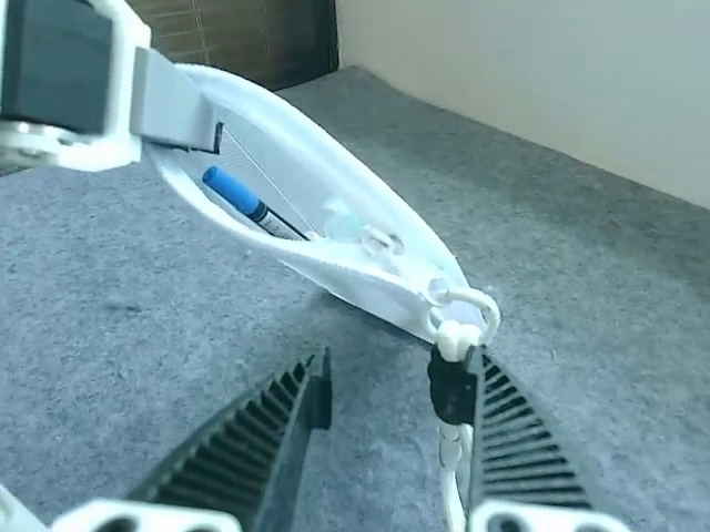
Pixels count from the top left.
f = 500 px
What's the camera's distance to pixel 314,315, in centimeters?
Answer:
roughly 35.0 cm
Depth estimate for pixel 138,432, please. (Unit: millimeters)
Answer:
roughly 284 mm
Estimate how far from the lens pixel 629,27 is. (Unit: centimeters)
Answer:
roughly 42.3 cm
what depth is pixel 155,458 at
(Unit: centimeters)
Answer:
roughly 27.2 cm
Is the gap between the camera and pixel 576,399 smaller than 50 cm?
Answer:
yes
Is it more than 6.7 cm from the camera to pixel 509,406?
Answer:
yes
